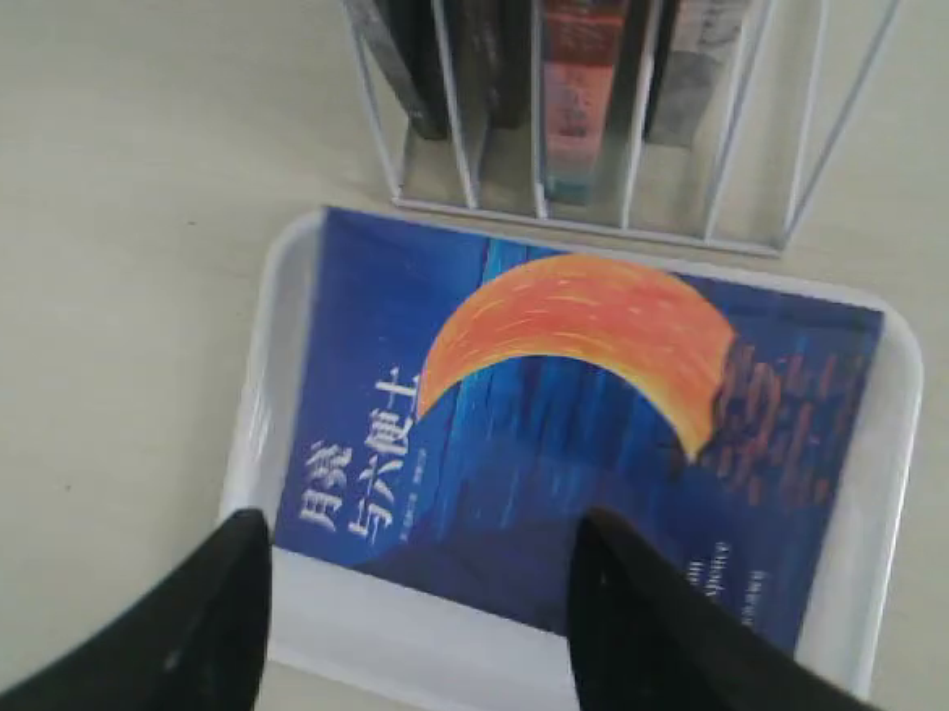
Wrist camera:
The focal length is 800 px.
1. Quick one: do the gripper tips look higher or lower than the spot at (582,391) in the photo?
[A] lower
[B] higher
[A]
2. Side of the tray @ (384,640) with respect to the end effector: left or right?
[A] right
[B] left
[B]
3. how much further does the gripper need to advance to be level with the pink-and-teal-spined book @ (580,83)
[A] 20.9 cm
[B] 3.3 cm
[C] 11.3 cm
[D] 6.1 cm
[C]
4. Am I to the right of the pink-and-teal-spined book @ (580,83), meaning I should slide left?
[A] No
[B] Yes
[A]
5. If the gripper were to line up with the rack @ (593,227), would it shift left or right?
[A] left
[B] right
[B]
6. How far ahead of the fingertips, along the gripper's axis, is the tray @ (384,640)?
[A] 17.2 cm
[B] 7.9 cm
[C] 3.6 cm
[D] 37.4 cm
[A]
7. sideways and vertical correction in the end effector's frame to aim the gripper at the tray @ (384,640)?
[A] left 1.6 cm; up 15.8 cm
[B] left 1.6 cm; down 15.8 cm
[B]
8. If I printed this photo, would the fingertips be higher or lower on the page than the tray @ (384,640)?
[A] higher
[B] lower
[A]
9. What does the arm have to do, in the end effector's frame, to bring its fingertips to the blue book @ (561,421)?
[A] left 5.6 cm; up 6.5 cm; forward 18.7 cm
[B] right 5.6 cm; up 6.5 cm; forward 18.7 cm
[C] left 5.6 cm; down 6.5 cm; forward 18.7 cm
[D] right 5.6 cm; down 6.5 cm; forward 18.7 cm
[D]
